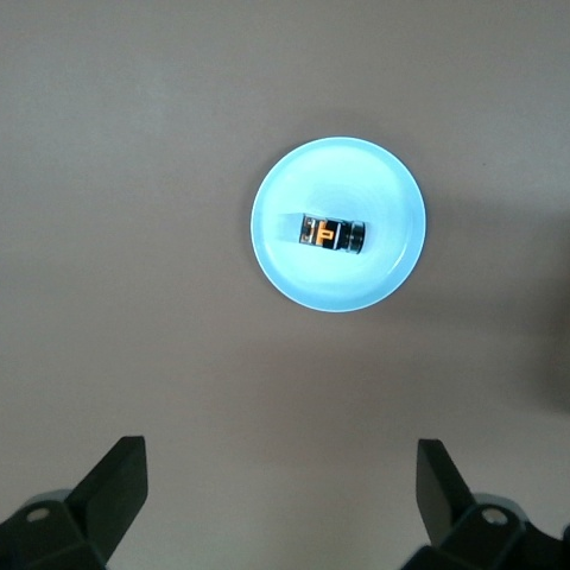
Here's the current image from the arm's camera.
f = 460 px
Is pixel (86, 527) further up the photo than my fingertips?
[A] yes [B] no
[B]
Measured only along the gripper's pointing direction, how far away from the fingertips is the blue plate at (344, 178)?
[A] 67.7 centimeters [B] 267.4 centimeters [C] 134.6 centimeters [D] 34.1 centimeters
[D]
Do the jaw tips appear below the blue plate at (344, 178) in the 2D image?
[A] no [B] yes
[B]
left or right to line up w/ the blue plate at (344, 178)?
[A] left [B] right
[B]
